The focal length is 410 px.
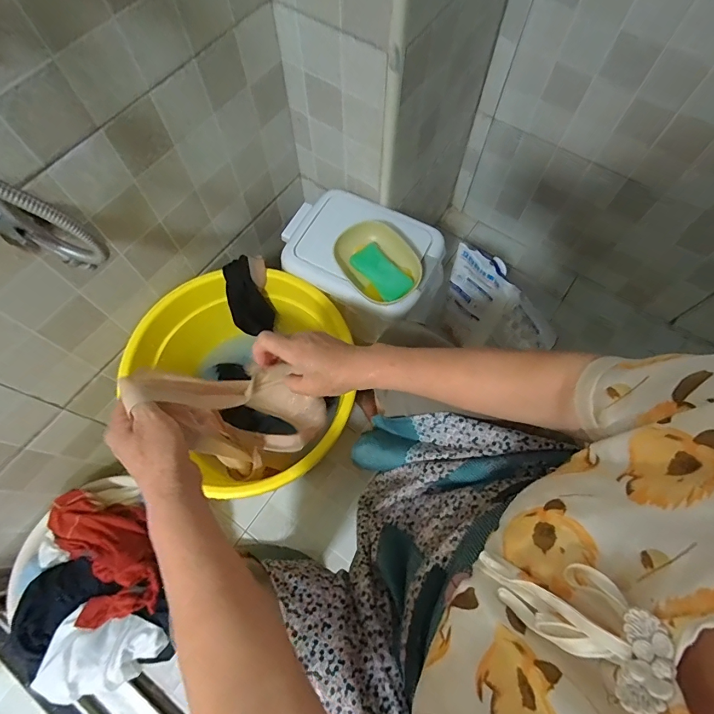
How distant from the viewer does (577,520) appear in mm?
281

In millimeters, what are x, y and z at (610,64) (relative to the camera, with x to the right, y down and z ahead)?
(440, -509, 708)

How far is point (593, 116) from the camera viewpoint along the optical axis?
2.347 feet

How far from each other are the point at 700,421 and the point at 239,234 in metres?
0.729

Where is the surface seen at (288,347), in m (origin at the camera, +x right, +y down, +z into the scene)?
(-0.075, -0.011, 0.448)

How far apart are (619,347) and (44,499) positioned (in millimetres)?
1257

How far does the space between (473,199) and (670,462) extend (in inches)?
38.11

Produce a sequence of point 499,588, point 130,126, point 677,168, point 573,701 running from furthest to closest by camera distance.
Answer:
point 677,168 > point 130,126 > point 499,588 > point 573,701

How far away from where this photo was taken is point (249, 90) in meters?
0.610

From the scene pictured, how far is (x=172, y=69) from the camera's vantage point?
0.497m

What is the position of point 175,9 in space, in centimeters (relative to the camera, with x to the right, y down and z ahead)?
(-20.8, -39.8, 46.7)

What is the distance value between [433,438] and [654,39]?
2.308 ft

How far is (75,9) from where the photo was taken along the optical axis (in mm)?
388

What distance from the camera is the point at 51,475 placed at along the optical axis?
2.326 feet

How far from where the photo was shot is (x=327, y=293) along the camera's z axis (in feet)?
2.267

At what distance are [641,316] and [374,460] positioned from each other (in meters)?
0.776

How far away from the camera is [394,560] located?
46.3 centimetres

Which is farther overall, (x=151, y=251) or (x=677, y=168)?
(x=677, y=168)

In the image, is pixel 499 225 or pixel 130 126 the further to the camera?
pixel 499 225

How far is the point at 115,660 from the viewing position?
619mm

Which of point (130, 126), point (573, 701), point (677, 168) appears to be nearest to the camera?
point (573, 701)

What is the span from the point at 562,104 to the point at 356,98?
1.316 feet
